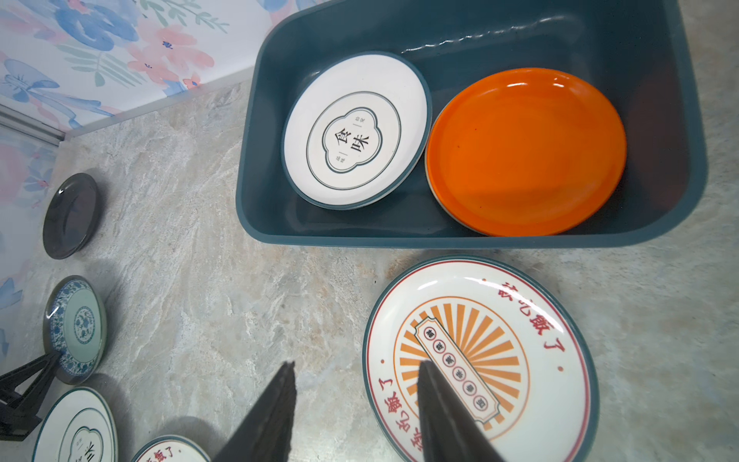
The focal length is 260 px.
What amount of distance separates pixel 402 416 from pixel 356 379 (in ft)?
0.17

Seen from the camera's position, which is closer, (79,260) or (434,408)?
(434,408)

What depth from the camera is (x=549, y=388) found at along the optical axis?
207 millimetres

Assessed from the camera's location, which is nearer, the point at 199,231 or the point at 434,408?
the point at 434,408

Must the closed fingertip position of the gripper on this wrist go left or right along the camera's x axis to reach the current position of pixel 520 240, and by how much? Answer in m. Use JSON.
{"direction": "right", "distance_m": 0.118}

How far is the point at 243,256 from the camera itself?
34.2 cm

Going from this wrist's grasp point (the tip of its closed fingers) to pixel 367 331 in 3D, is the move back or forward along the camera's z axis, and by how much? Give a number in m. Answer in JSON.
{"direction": "forward", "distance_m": 0.158}

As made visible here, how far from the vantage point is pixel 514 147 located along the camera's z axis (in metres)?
0.24

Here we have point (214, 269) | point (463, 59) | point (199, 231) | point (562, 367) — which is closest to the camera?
point (562, 367)

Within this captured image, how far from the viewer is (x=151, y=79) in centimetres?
45.8

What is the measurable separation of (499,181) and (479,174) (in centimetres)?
1.8

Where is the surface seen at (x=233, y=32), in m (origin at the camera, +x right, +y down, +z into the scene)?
(-0.170, -0.274, 0.381)

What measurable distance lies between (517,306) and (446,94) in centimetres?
21.6

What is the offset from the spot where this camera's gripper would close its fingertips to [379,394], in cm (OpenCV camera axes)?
(2.9, 9.3, 14.8)

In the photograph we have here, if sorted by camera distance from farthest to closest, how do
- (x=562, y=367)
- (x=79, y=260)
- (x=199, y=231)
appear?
(x=79, y=260)
(x=199, y=231)
(x=562, y=367)

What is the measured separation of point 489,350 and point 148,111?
0.66 metres

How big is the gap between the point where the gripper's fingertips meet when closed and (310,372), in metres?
0.21

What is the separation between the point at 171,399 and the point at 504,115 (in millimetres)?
495

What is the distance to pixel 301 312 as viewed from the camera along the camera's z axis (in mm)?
299

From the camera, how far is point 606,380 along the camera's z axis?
0.20 m

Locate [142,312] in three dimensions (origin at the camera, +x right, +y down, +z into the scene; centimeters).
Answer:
(-30.6, 11.3, 38.3)

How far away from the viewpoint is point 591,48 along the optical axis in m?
0.24

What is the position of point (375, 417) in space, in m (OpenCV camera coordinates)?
(0.024, 0.159, 0.235)

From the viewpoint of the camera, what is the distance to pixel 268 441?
0.207ft

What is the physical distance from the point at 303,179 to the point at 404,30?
0.635ft

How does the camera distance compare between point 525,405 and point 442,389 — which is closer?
point 442,389

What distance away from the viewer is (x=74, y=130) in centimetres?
58.8
